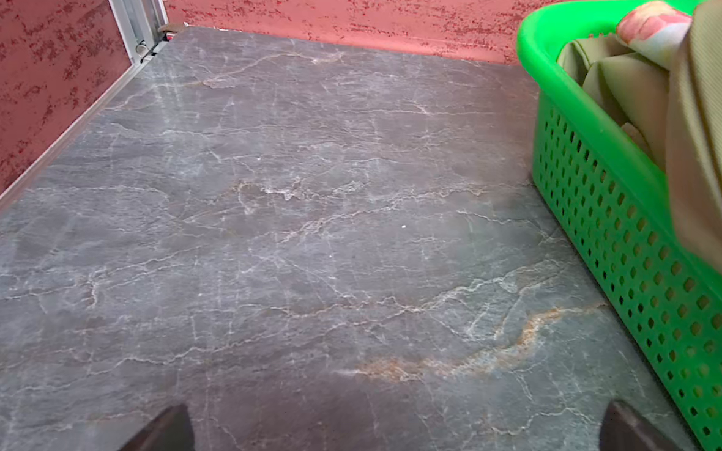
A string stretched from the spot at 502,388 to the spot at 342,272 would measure 0.098m.
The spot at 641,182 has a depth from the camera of 0.154m.
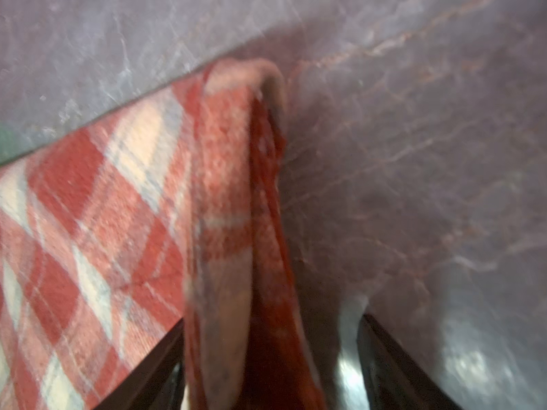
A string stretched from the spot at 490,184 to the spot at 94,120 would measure 0.229m.
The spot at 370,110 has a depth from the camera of 0.094m.
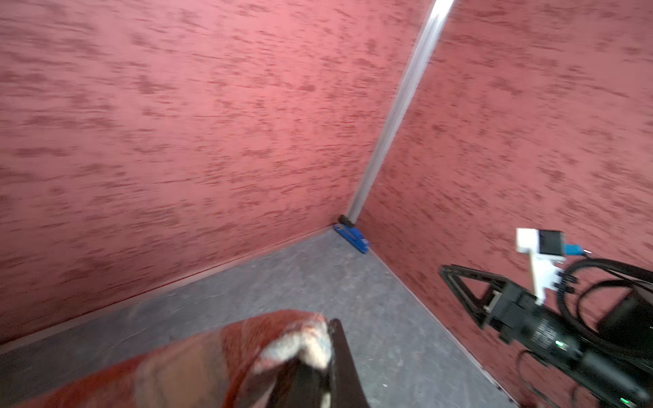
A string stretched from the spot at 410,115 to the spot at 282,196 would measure 0.459m.
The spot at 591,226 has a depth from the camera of 0.474m.
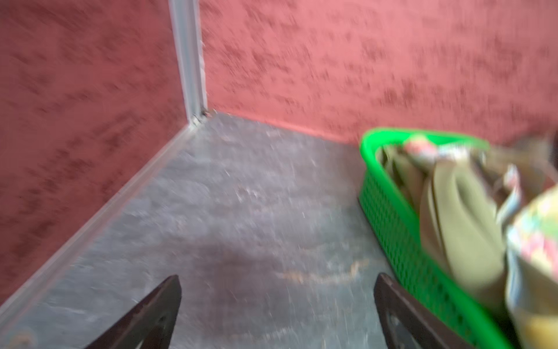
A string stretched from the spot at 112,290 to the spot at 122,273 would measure 0.016m.
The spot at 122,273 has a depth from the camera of 0.202m.
